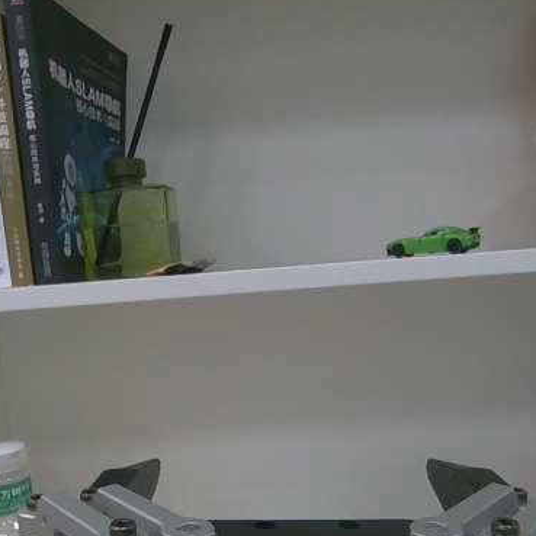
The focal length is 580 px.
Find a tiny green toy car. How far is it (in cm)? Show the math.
Pixel: (445, 240)
Opposite edges: (389, 244), (482, 238)
Size in pixels = √((482 − 389)² + (244 − 238)²) = 93 px
True size ≈ 7.9 cm
Depth = focal length × true size / size in pixels = 580 × 7.9 / 93 = 49.3 cm
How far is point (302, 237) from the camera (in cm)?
68.4
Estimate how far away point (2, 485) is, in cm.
50.5
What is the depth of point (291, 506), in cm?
73.2
